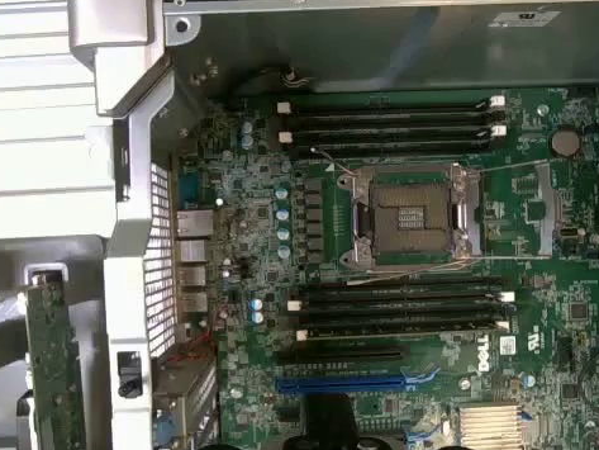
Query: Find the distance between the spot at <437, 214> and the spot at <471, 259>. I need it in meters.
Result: 0.040 meters
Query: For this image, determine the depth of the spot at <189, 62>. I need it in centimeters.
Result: 25.1 centimeters
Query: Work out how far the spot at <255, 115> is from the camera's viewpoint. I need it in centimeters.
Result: 35.9 centimeters
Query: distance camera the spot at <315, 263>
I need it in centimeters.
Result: 35.4 centimeters
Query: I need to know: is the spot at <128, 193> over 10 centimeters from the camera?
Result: yes
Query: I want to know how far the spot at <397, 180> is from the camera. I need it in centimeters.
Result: 35.9 centimeters
